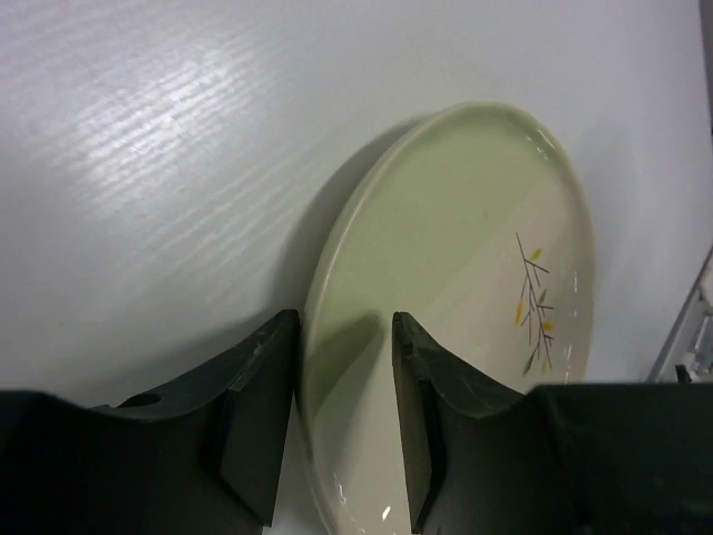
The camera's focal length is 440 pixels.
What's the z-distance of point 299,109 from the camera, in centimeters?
13.7 centimeters
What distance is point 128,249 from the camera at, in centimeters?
11.2 centimeters
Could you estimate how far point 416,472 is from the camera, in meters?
0.088 meters
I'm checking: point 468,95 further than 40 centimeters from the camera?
no
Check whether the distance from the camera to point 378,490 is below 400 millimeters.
yes
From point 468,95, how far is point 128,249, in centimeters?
14.6 centimeters
